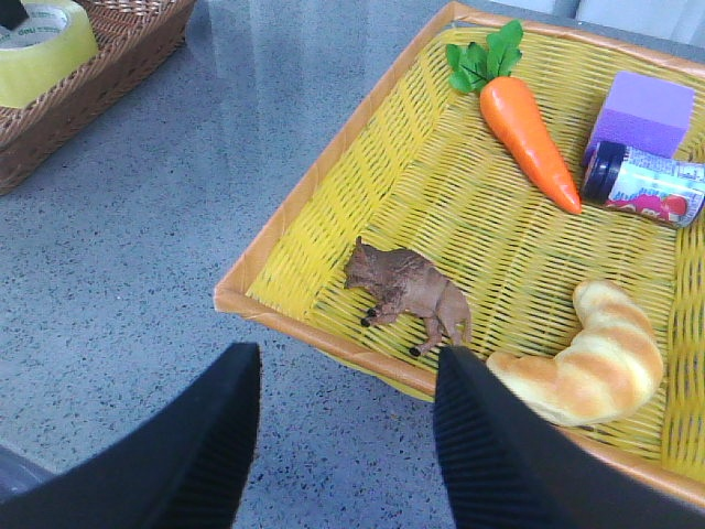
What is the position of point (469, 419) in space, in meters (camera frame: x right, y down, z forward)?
(0.019, 0.027, 0.088)

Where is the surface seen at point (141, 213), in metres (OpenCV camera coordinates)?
(-0.159, -0.030, 0.418)

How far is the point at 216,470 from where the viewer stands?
68mm

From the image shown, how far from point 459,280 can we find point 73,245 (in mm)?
279

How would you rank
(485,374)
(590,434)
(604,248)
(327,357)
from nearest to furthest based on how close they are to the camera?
(485,374) → (590,434) → (327,357) → (604,248)

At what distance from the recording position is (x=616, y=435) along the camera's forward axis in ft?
0.99

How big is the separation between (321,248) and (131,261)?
0.468ft

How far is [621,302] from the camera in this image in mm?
328

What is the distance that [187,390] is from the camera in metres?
0.09

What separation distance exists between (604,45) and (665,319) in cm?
25.0

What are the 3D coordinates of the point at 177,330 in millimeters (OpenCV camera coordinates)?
(-112, 51, 356)

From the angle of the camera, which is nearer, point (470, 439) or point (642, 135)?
point (470, 439)

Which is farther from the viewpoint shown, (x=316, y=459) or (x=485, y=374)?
(x=316, y=459)

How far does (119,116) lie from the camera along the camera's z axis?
0.49 meters

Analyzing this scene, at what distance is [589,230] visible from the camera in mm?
412

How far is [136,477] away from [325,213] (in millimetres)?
292

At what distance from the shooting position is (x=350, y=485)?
0.971 feet

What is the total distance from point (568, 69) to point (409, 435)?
0.36 metres

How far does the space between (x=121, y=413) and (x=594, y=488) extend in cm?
30.8

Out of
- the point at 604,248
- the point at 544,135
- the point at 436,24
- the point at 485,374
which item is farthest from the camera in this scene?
the point at 436,24

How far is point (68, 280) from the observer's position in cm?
37.8

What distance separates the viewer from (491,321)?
355mm

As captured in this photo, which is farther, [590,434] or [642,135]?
[642,135]
